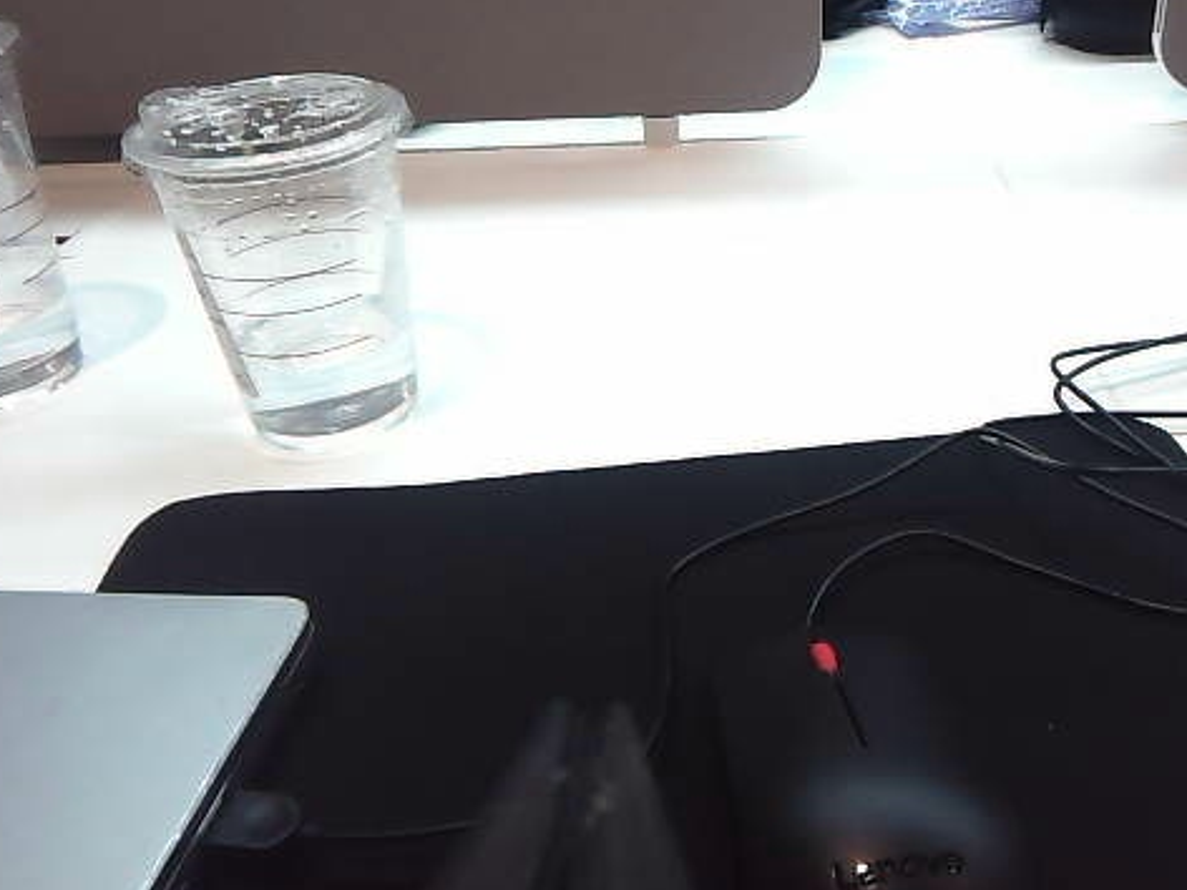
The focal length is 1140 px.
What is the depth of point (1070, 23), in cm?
86.9
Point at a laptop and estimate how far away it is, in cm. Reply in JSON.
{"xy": [64, 727], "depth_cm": 28.9}
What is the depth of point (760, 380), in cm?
46.5
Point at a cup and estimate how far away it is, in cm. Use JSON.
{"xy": [270, 169], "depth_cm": 37.8}
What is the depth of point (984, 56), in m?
0.89
